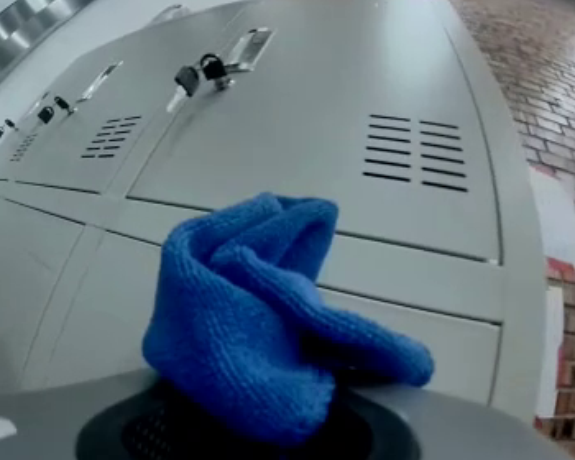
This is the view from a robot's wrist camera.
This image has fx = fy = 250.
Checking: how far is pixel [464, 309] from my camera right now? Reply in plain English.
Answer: Roughly 108 millimetres.
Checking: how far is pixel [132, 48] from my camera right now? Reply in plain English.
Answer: Roughly 365 millimetres.
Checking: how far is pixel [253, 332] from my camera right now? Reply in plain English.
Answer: Roughly 61 millimetres.
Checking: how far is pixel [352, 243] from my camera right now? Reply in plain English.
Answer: Roughly 132 millimetres.
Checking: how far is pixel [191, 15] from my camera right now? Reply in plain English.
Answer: Roughly 380 millimetres.
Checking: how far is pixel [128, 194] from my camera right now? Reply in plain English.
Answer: Roughly 175 millimetres.
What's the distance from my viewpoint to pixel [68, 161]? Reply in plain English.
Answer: About 223 millimetres from the camera.
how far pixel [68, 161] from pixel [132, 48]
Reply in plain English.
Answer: I'd say 315 millimetres.
